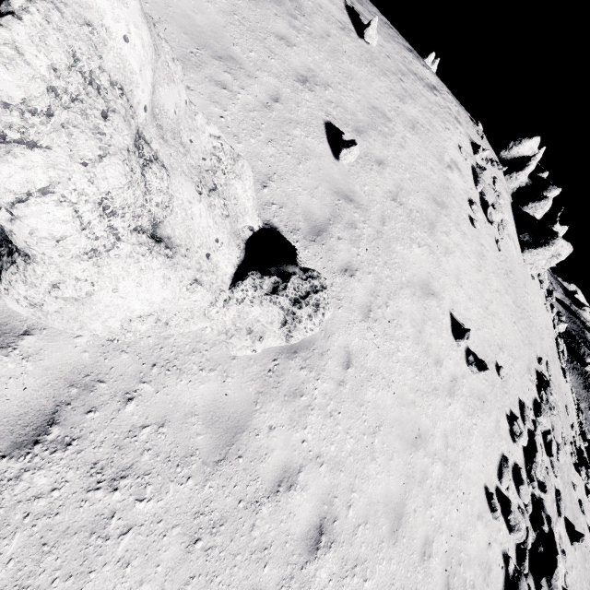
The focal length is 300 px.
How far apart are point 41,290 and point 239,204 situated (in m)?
2.97

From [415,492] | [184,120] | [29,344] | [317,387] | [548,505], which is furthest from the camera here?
[548,505]

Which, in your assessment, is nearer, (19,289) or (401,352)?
(19,289)

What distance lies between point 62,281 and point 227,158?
3.05 m

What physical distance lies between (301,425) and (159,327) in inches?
111

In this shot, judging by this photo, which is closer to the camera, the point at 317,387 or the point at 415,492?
the point at 317,387

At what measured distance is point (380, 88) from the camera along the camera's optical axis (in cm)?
1031

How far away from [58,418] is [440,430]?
8.04 m

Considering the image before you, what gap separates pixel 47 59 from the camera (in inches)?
82.5

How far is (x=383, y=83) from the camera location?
34.7 ft

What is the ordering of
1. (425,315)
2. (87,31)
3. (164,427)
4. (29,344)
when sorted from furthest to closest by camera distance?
(425,315) > (164,427) > (29,344) > (87,31)

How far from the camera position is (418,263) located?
9055 mm

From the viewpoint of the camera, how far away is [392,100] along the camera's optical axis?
1072 cm

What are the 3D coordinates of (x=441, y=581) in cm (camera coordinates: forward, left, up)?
(621, -307, -602)

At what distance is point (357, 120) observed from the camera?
8766 millimetres

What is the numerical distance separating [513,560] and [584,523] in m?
12.4

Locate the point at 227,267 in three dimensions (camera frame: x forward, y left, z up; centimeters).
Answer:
(438, 100, 40)

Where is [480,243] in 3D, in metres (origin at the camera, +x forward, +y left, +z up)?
(13.70, -8.63, 2.38)

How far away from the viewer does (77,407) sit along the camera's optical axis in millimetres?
3275

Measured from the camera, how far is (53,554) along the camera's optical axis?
9.32 ft

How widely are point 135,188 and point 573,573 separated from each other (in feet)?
65.4

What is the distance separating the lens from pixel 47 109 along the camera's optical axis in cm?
216

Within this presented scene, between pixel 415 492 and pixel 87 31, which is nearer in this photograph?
pixel 87 31
